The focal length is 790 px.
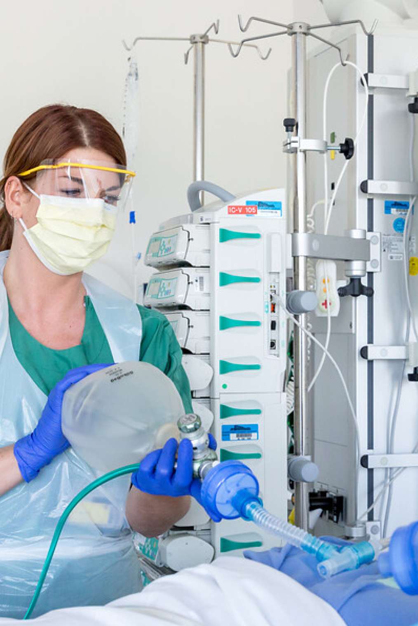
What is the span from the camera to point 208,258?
7.56 feet

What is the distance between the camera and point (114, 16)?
420cm

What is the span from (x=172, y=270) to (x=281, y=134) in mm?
2337

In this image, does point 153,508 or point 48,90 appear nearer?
point 153,508

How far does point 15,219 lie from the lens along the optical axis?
177 cm

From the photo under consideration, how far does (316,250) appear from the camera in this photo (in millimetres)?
2338

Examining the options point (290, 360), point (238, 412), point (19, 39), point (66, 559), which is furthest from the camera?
point (19, 39)

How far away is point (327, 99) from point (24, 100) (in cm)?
194

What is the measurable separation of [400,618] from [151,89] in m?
3.69

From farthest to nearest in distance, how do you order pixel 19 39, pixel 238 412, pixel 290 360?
pixel 19 39 → pixel 290 360 → pixel 238 412

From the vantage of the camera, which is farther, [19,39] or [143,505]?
[19,39]

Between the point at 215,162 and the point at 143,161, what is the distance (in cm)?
41

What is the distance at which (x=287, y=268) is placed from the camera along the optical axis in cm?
242

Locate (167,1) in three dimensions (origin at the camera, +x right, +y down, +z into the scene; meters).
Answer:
(-0.22, -1.71, 4.31)

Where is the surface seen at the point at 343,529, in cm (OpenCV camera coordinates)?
(43, 70, 254)

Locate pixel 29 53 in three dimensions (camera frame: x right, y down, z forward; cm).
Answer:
(-93, -134, 405)

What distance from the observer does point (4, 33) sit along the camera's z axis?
4027 mm

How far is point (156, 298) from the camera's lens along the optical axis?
244 centimetres

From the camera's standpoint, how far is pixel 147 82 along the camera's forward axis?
169 inches

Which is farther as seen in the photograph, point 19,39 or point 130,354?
point 19,39

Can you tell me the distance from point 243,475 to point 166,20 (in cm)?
370

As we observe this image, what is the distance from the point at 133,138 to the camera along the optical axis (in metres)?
2.10

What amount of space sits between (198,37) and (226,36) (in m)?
1.90
